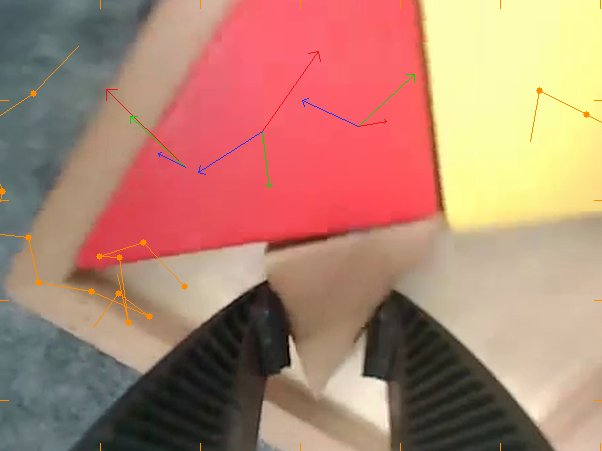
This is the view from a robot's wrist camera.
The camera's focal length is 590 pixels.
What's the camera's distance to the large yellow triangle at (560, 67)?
3.6 inches
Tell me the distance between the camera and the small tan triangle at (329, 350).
4.8 inches
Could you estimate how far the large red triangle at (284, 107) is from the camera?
3.9 inches
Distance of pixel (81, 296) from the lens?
4.7 inches
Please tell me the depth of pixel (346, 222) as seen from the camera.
4.2 inches
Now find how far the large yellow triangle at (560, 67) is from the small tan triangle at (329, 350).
2.7 inches
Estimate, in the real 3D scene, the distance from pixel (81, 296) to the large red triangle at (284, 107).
2.2 inches
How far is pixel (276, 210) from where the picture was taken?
4.2 inches
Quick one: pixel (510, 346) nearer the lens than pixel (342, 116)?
no
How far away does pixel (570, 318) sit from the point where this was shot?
4.5 inches
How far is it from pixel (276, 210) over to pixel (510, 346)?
2.2 inches
